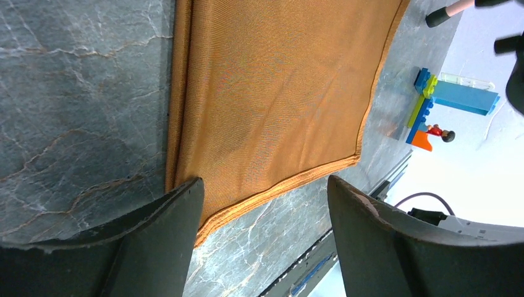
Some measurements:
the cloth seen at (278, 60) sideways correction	right 10 mm
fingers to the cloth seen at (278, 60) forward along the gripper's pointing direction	65 mm
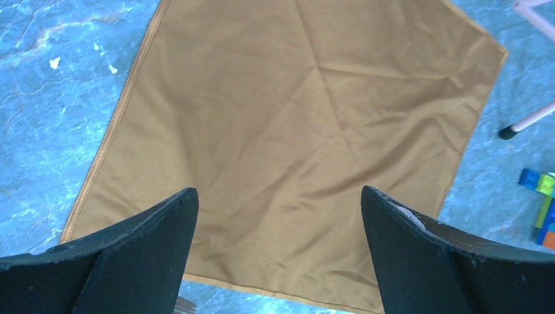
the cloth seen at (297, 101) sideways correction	right 22 mm
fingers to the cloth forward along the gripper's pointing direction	195 mm
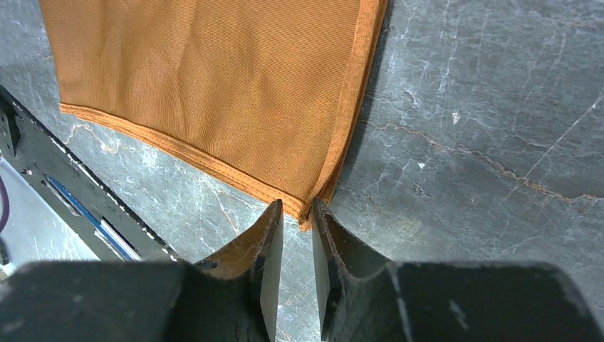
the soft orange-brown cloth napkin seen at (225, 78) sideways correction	left 40 mm
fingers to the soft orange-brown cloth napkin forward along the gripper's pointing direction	67 mm
